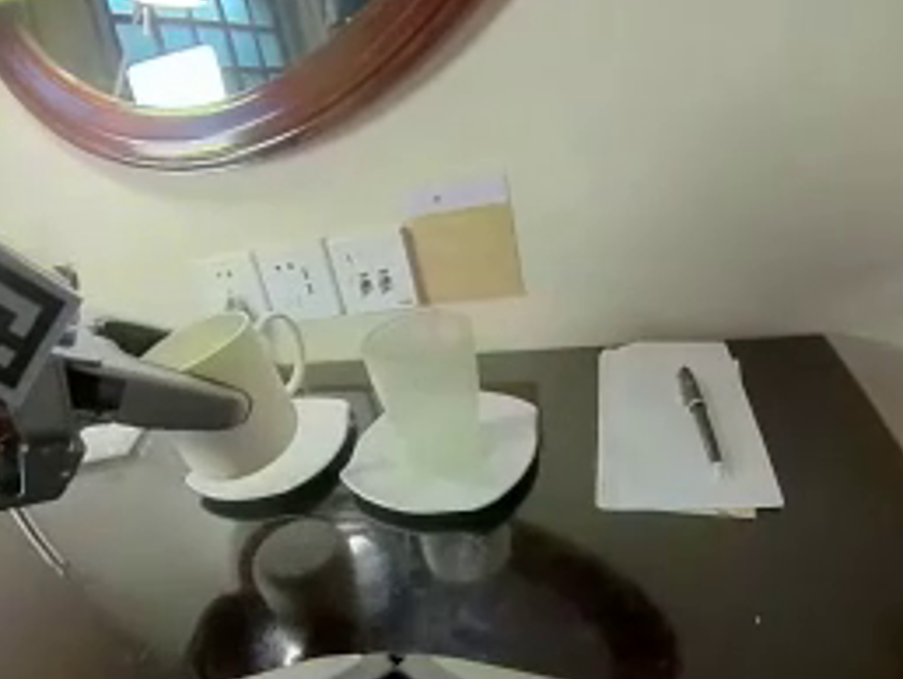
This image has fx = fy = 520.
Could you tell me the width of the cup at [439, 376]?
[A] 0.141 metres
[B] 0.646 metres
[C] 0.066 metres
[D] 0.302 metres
[C]
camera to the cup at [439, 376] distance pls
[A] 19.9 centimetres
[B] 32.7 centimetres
[B]
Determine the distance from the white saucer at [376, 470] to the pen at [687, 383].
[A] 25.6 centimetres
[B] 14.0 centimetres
[A]
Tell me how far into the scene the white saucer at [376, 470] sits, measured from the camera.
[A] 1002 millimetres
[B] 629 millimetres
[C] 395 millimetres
[C]
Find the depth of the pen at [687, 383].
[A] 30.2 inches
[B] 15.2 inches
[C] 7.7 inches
[B]
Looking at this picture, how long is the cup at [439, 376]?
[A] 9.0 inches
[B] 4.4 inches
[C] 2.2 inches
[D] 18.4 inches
[B]
